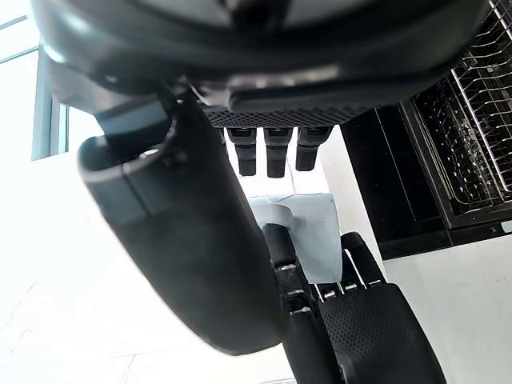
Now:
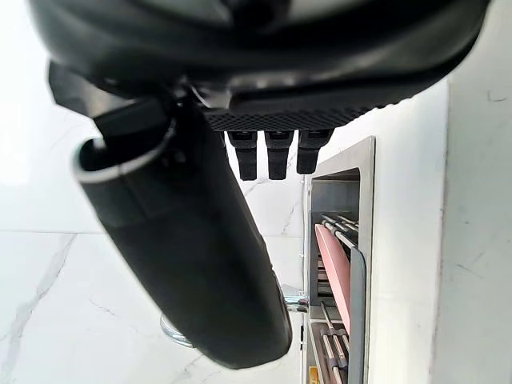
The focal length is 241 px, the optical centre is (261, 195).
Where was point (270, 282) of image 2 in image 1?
on the gripper
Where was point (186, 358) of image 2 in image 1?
out of view
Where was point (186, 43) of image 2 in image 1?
on the gripper
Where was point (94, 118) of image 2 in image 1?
on the gripper
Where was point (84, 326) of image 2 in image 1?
out of view
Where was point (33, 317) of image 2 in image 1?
out of view
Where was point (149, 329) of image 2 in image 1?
out of view
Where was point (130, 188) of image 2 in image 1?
on the gripper
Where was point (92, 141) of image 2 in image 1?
on the gripper
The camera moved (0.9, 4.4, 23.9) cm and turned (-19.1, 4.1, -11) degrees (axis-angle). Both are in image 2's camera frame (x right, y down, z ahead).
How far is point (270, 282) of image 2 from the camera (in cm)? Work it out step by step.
In image 1: it moves with the camera, so can't triangulate
Depth by eye ≈ 7.8 cm
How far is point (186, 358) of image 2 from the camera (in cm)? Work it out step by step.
In image 1: out of view, so can't triangulate
Depth by eye ≈ 70.6 cm
